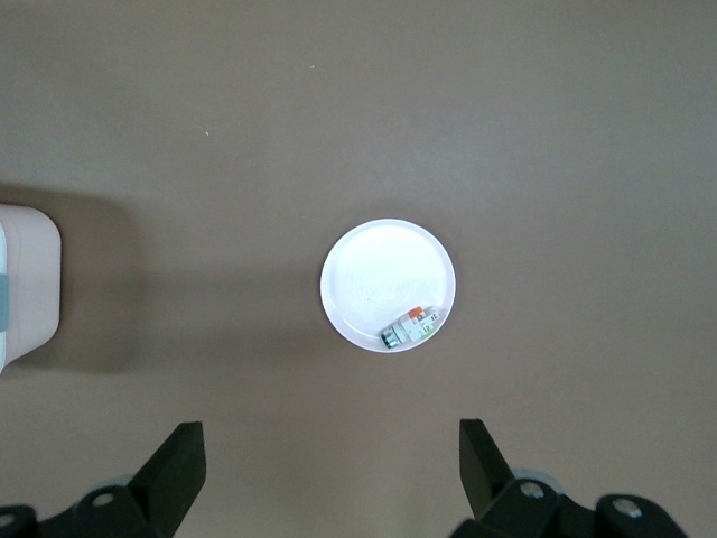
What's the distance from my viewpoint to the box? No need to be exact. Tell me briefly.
Depth: 0.52 metres.
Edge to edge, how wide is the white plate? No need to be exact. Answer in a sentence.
It's about 0.19 metres across.
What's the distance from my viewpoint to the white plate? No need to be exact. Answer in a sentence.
The camera is 0.60 metres from the white plate.
